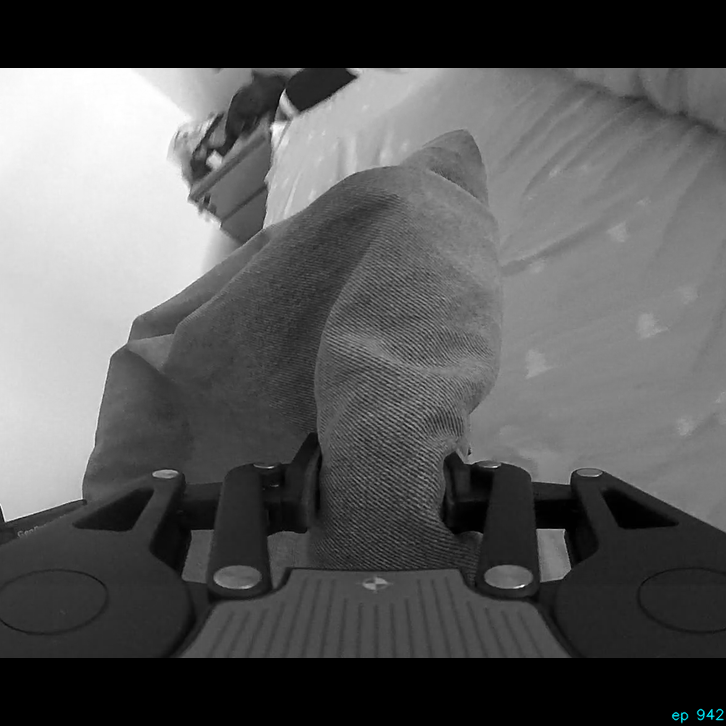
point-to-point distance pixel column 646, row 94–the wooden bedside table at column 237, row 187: 1320 mm
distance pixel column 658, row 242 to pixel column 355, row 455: 453 mm
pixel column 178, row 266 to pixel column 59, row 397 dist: 625 mm
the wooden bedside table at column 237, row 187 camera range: 1460 mm
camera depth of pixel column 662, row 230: 401 mm
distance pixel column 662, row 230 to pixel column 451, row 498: 459 mm
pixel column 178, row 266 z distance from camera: 1397 mm
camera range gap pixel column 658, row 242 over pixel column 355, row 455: 298 mm
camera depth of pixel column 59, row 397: 930 mm
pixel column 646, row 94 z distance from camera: 441 mm
